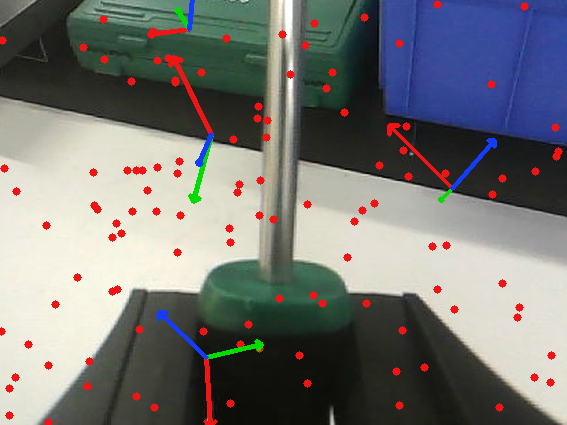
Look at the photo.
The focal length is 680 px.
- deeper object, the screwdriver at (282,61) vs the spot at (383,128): The spot at (383,128).
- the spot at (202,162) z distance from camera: 750 mm.
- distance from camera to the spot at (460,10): 605 mm.
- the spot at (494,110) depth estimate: 673 mm.
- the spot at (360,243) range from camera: 658 mm.
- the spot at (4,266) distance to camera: 659 mm.
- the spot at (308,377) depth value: 109 mm.
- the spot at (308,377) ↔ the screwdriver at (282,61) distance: 51 mm.
